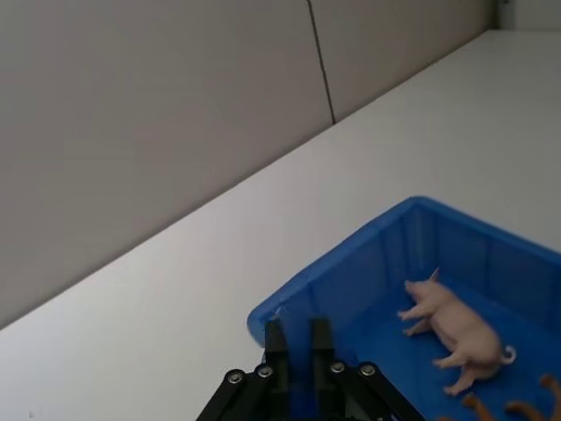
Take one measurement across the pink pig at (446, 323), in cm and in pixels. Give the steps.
Actual span ≈ 7.7 cm
Endpoints: (418, 282), (485, 378)
Span in pixels = sqrt((485 - 418)^2 + (378 - 282)^2) = 117 px
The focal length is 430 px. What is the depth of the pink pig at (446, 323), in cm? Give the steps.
Distance = focal length * actual span / span in pixels = 430 * 7.7 / 117 = 28.3 cm
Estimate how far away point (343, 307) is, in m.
0.320
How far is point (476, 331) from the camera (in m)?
0.277
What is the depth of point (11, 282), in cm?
43.5
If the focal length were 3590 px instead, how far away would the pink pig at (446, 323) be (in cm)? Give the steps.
Distance = focal length * actual span / span in pixels = 3590 * 7.7 / 117 = 236.3 cm
